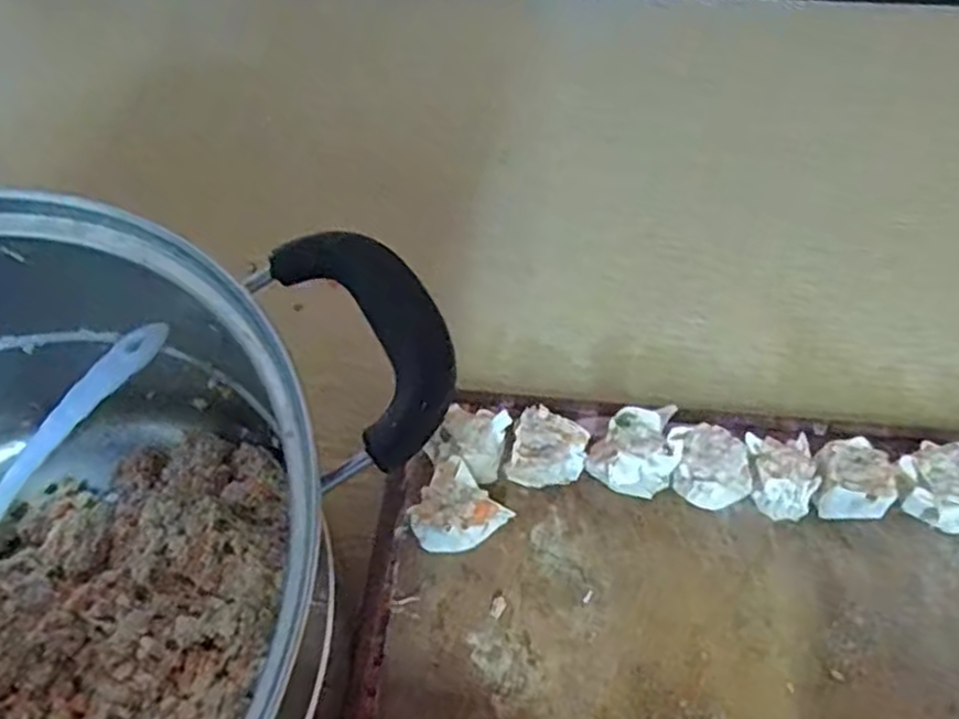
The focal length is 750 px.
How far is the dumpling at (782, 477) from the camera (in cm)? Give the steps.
Edges: (799, 433), (799, 520)
True size ~ 3.8 cm
Size in pixels = 520 - 433 = 87 px
Depth = focal length * true size / size in pixels = 750 * 3.8 / 87 = 32.8 cm
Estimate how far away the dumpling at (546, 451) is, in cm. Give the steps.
Edges: (545, 406), (521, 485)
True size ~ 3.8 cm
Size in pixels = sqrt((545 - 521)**2 + (485 - 406)**2) = 83 px
Depth = focal length * true size / size in pixels = 750 * 3.8 / 83 = 34.3 cm
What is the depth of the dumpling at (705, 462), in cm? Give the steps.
Edges: (710, 424), (710, 510)
True size ~ 3.9 cm
Size in pixels = 510 - 424 = 86 px
Depth = focal length * true size / size in pixels = 750 * 3.9 / 86 = 34.0 cm
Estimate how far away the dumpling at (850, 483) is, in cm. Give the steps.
Edges: (813, 495), (898, 495)
True size ~ 3.7 cm
Size in pixels = 898 - 813 = 85 px
Depth = focal length * true size / size in pixels = 750 * 3.7 / 85 = 32.6 cm
